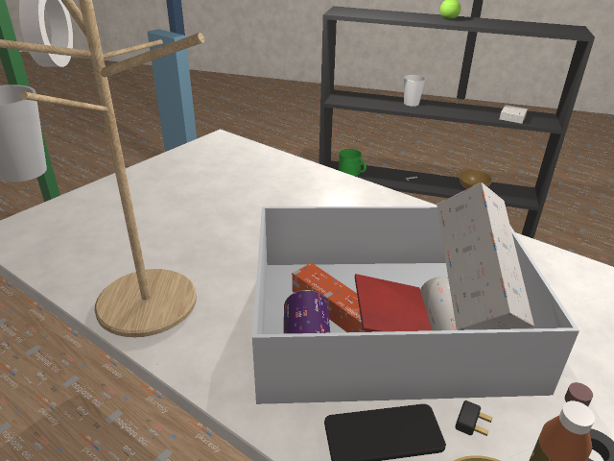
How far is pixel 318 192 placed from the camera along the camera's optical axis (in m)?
1.156

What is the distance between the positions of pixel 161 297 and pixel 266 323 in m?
0.174

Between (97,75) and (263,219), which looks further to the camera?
(263,219)

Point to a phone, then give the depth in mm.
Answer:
(384, 433), 639 mm

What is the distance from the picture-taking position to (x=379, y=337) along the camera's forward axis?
62.6 cm

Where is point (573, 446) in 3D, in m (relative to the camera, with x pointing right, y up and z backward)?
(0.266, -0.216, -0.515)

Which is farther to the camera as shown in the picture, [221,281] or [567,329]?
[221,281]

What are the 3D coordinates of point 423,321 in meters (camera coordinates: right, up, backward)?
(0.171, -0.133, -0.760)

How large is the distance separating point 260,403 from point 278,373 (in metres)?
0.063

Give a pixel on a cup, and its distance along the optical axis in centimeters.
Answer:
(9, 130), 58.5 centimeters

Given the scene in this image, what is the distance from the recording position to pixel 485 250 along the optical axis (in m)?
0.702

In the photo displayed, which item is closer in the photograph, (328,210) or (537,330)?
(537,330)

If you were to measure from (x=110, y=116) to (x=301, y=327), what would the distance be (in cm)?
36.6

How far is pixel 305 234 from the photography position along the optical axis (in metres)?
0.896

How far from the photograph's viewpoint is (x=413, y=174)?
6.756 ft

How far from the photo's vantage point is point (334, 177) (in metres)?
1.218

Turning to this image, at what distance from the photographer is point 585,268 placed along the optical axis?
93.6 cm

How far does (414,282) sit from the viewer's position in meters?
0.892

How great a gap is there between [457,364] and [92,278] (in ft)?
2.001

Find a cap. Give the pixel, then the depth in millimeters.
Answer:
(578, 394), 675 millimeters

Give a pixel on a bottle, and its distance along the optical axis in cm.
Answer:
(566, 435), 51.7 cm
